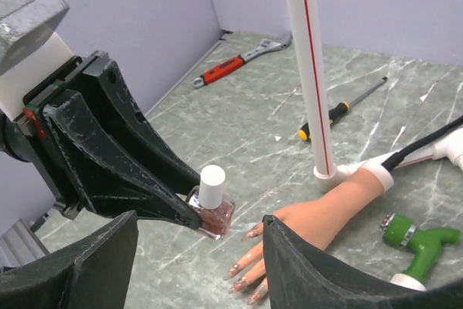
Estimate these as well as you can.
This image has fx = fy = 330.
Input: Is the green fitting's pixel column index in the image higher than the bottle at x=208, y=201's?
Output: yes
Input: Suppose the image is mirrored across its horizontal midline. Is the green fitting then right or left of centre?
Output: right
